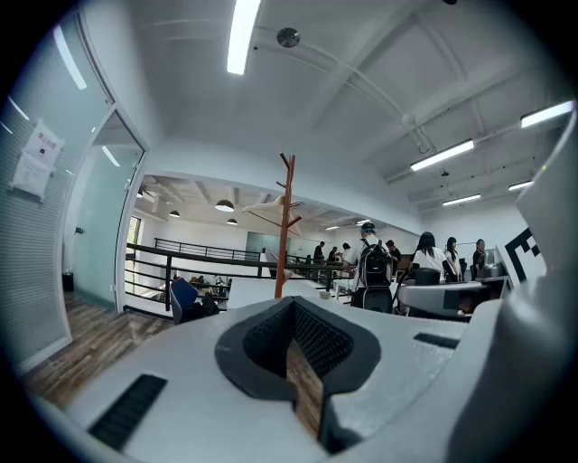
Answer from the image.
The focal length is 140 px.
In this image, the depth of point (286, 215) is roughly 27 inches.
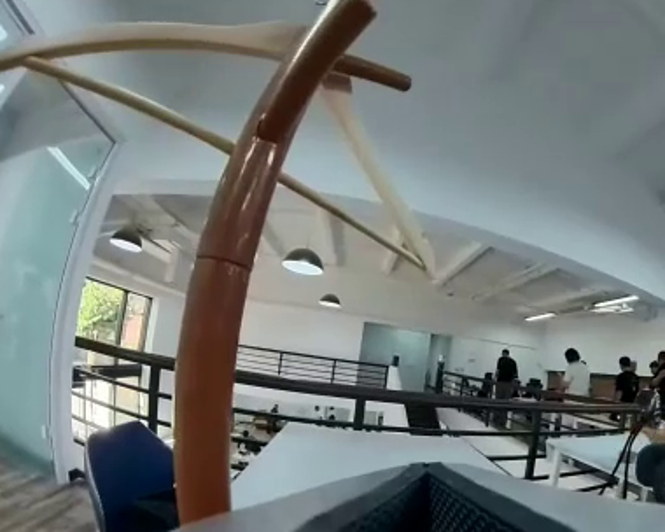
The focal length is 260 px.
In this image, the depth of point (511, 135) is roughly 79 inches.
